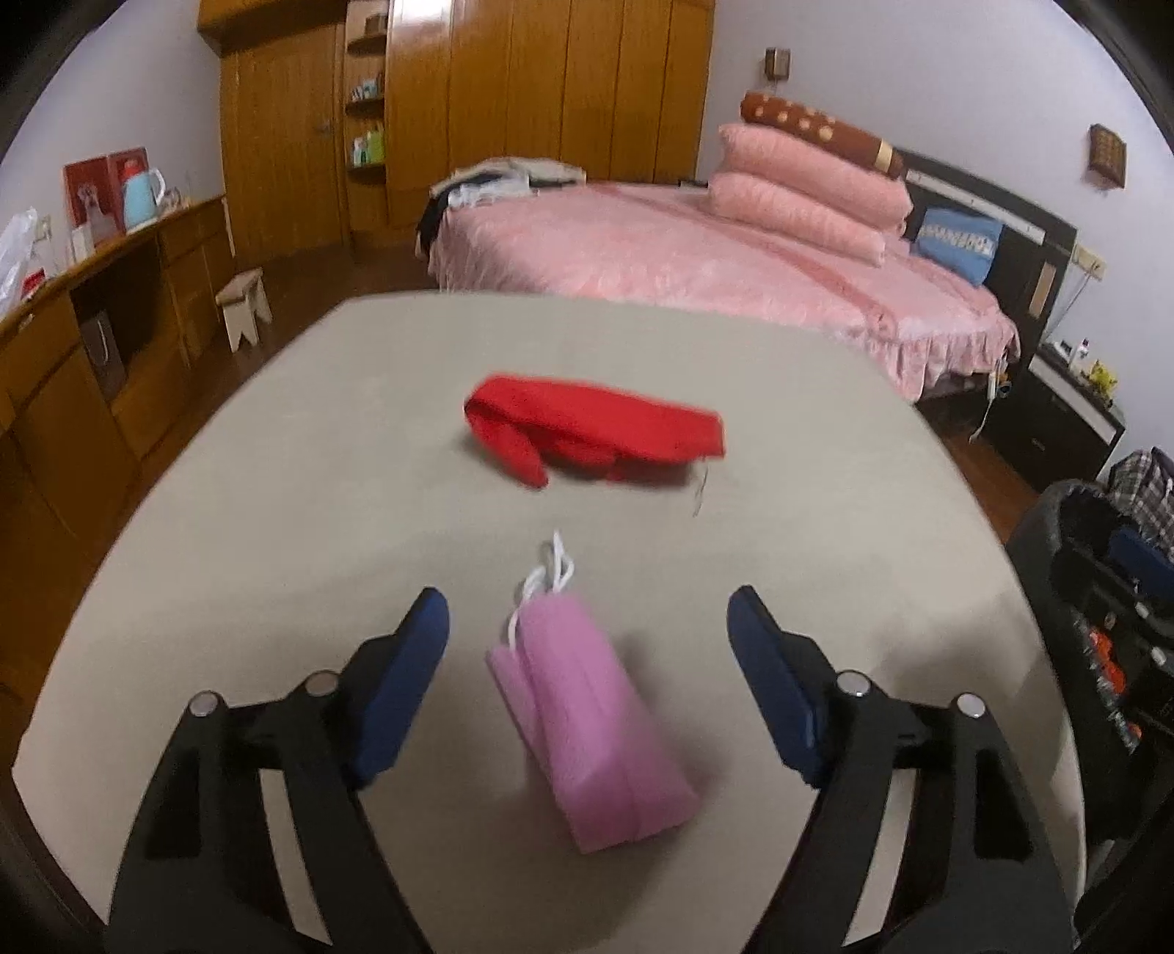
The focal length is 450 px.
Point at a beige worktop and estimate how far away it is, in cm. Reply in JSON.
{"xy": [844, 470], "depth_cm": 25.4}
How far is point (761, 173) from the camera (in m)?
1.066
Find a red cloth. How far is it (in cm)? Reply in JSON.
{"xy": [588, 433], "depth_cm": 20.6}
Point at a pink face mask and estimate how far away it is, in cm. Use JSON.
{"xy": [595, 720], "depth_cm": 12.2}
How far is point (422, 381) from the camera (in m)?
0.294
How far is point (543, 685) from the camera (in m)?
0.133
